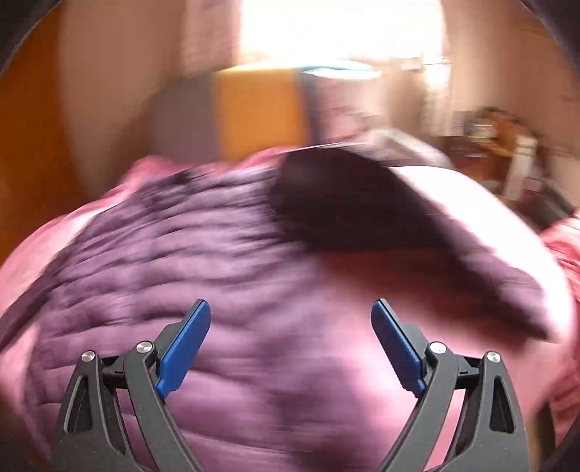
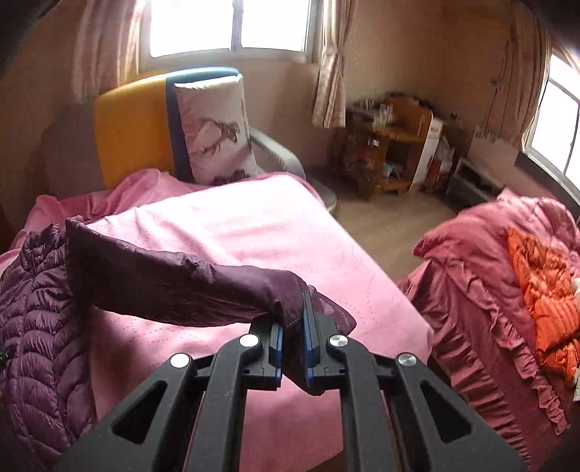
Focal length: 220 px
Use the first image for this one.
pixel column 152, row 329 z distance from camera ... 167 millimetres.
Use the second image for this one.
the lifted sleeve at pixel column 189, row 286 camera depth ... 101 millimetres.
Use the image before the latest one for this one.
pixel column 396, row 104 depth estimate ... 1183 millimetres.
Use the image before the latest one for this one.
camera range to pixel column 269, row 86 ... 824 millimetres.
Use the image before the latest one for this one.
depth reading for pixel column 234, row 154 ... 936 millimetres.
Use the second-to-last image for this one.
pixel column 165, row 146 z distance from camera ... 847 millimetres.
